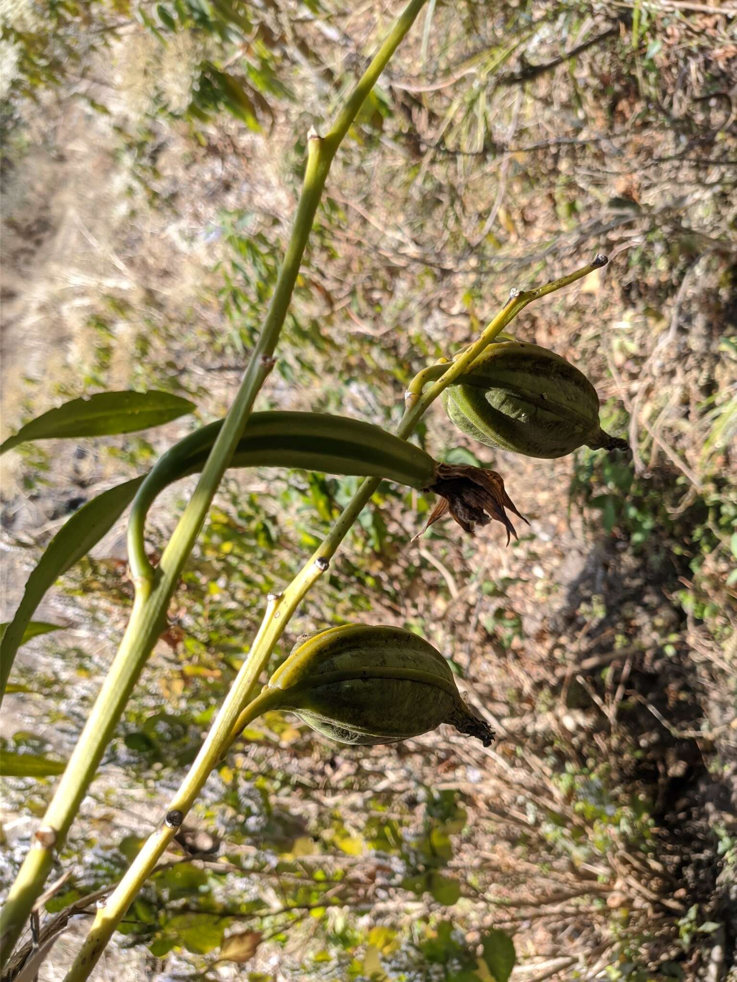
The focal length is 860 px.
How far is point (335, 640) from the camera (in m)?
0.186
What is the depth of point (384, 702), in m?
0.188
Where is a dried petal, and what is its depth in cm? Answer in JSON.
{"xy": [472, 498], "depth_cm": 19.8}
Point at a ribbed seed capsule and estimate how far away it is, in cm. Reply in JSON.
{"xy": [372, 685], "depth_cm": 18.6}
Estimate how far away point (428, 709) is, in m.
0.197
